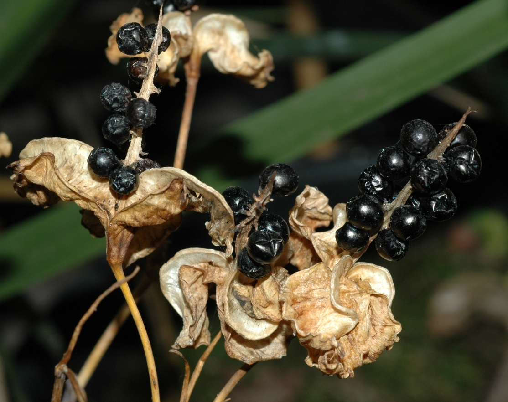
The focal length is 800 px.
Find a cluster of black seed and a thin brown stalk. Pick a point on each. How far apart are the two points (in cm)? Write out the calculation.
Cluster of black seed: at (422, 186), depth ≈ 10.7 cm
Thin brown stalk: at (431, 155), depth ≈ 11.0 cm
Offset in the image plane ≈ 0.5 cm
Depth offset = 11.0 - 10.7 = 0.3 cm
Total distance = √(offset in the image plane² + depth offset²) = √(0.5² + 0.3²) = 0.6 cm
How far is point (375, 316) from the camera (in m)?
0.115
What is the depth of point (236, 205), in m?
0.112
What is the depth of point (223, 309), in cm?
11.4
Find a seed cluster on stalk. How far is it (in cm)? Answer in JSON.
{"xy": [127, 110], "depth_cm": 10.9}
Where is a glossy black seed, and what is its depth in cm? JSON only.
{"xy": [439, 205], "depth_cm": 10.9}
